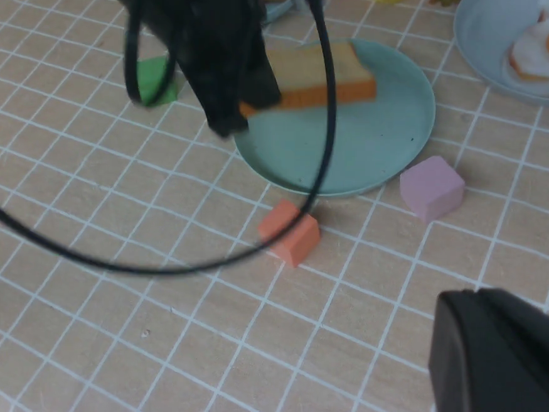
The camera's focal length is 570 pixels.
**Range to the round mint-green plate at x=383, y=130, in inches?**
21.1 inches, roughly.

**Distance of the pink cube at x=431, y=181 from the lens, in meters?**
0.458 meters from the camera.

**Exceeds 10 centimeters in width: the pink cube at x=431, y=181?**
No.

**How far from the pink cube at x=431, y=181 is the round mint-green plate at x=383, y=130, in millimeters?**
That's roughly 95 millimeters.

